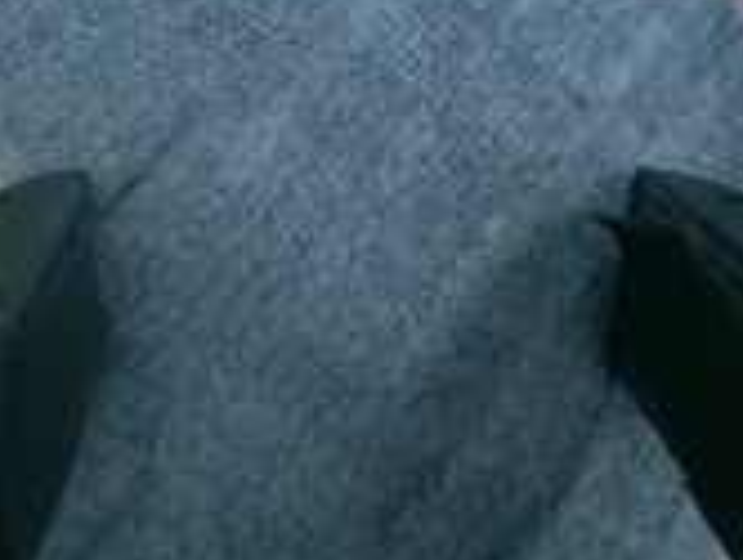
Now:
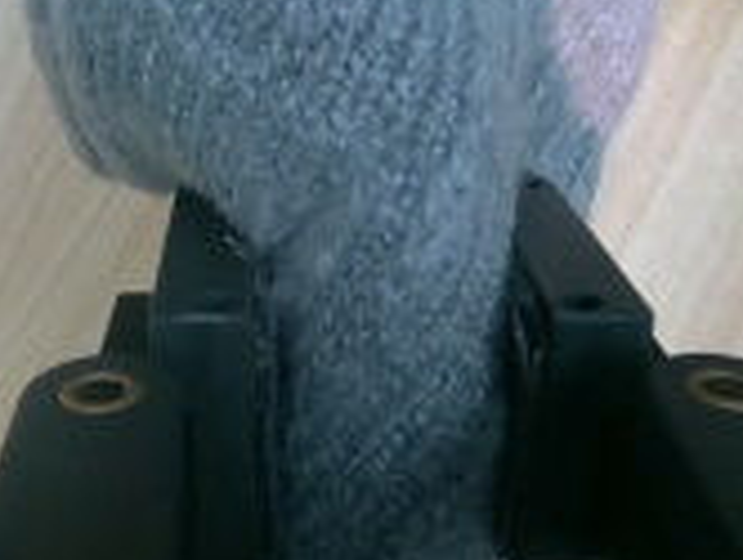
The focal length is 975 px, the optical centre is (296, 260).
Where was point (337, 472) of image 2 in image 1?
moved
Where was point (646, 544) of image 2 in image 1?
on the gripper
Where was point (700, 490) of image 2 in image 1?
on the gripper
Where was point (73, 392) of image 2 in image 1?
on the gripper
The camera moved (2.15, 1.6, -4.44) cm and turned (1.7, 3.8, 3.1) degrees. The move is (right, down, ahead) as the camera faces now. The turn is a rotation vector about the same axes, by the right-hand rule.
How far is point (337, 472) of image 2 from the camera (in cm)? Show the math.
Same point in image 1: it moved, so can't triangulate
Estimated depth ≈ 8.7 cm
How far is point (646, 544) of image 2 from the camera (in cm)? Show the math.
Same point in image 1: it moves with the camera, so can't triangulate
Estimated depth ≈ 7.7 cm
